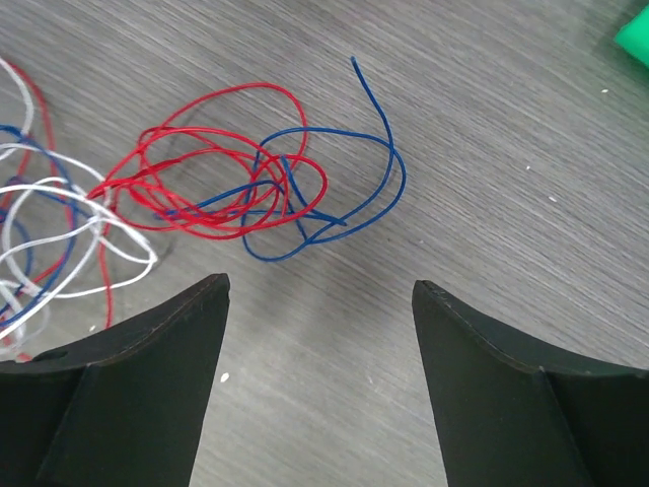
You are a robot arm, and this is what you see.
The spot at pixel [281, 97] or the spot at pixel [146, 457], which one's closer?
spot at pixel [146, 457]

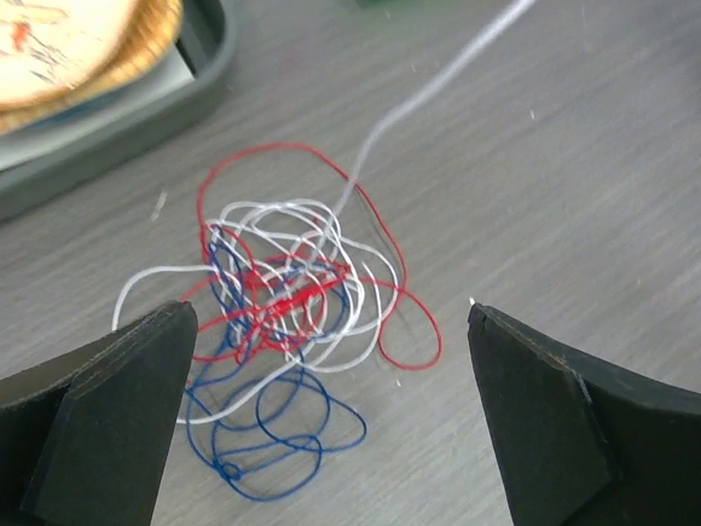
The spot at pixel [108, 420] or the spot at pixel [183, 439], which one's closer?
spot at pixel [108, 420]

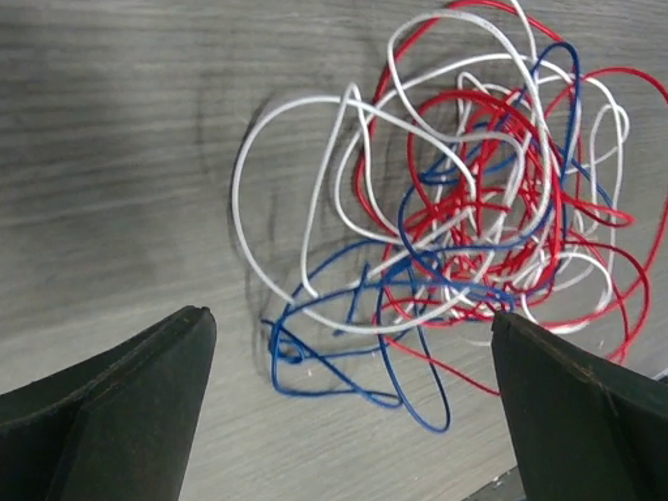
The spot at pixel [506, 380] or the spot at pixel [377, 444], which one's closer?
spot at pixel [506, 380]

